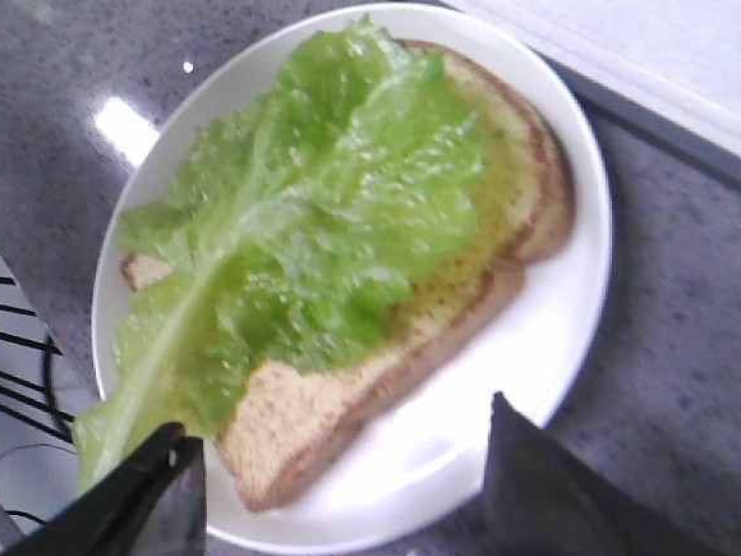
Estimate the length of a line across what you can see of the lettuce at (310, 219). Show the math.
True size ≈ 14.6 cm
Edge pixels: (74, 426), (456, 92)
Apparent size = √((456 − 74)² + (426 − 92)²) = 507 px
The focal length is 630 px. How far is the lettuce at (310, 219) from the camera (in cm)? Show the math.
Distance = focal length × true size ÷ apparent size = 630 × 14.6 ÷ 507 = 18.1 cm
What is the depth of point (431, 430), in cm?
18.7
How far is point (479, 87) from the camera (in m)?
0.188
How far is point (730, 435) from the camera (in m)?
0.159
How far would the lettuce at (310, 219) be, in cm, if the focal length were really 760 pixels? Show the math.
Distance = focal length × true size ÷ apparent size = 760 × 14.6 ÷ 507 = 21.9 cm
